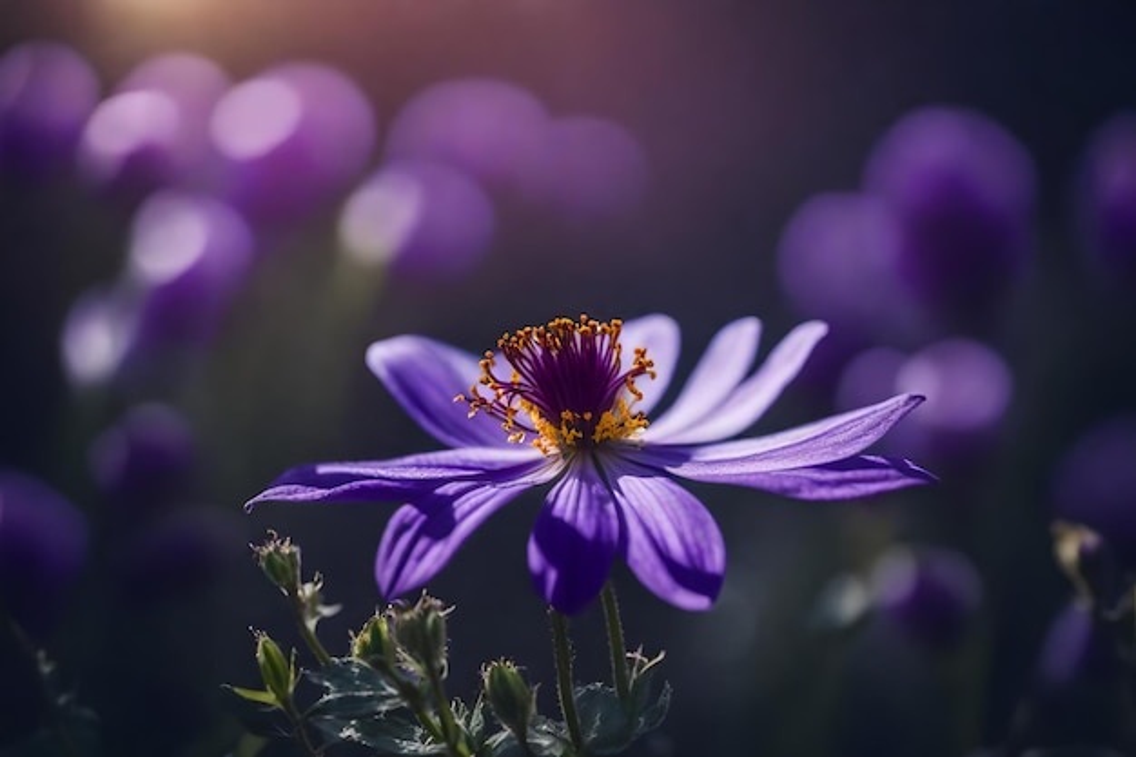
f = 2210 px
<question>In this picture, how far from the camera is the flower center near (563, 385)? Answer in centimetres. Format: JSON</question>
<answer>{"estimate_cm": 24.3}</answer>
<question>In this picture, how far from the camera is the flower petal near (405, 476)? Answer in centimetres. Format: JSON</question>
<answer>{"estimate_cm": 20.7}</answer>
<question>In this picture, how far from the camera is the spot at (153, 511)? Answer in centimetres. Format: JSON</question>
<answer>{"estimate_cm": 32.2}</answer>
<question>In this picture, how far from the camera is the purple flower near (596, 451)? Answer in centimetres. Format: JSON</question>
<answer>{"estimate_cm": 23.9}</answer>
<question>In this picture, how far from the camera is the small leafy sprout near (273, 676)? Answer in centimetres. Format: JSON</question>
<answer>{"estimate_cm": 19.2}</answer>
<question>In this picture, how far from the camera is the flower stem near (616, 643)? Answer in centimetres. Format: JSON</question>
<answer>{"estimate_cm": 19.6}</answer>
